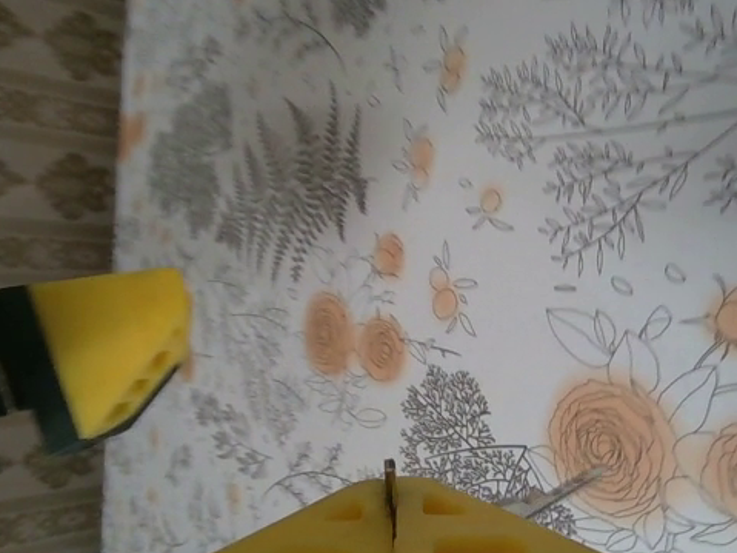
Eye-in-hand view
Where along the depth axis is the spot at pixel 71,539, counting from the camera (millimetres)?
646 millimetres
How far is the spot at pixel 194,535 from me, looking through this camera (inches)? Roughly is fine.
16 inches
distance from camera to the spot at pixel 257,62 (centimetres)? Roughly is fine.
35 centimetres
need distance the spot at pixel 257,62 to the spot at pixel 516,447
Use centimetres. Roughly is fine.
26 centimetres
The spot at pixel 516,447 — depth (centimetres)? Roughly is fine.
20 centimetres
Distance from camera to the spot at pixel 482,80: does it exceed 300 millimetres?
no
